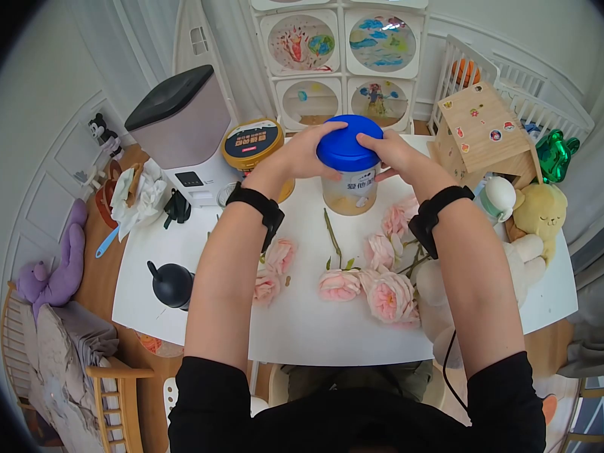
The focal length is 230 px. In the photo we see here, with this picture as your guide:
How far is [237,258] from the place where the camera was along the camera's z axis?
23.9 cm

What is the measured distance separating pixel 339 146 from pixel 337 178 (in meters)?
0.056

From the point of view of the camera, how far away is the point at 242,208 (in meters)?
0.259

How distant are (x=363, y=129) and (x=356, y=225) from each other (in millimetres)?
211

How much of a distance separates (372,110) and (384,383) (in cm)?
160.6

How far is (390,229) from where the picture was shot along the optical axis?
44.4cm

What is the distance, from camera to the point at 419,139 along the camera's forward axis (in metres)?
0.614

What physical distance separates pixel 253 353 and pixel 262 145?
1.340 feet

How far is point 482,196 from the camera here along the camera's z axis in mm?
321

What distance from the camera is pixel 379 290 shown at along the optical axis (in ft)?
1.185

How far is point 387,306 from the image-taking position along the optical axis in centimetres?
34.3

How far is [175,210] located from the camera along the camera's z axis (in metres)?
0.581

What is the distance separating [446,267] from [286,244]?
0.295 meters

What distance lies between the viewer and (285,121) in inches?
65.92

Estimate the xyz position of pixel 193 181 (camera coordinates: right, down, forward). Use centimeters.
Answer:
(-25.0, -10.4, 48.5)

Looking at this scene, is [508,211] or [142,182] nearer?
[508,211]

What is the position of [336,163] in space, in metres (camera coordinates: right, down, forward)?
(0.057, -0.106, 0.375)

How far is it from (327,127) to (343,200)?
0.543 ft

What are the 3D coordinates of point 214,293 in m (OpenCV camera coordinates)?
(-0.090, 0.068, 0.218)
